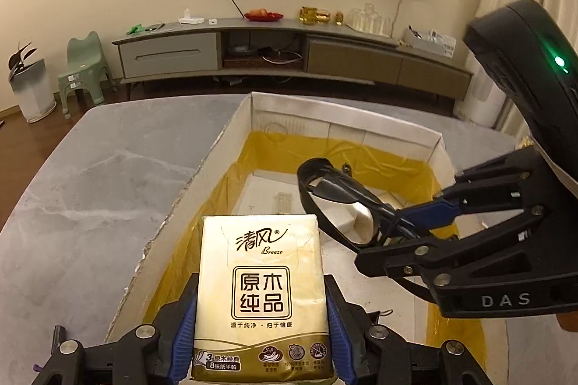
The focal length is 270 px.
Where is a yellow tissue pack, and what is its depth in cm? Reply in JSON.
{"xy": [260, 306], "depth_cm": 9.8}
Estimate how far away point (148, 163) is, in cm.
38.7
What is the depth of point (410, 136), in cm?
25.6
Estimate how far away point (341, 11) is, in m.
1.33
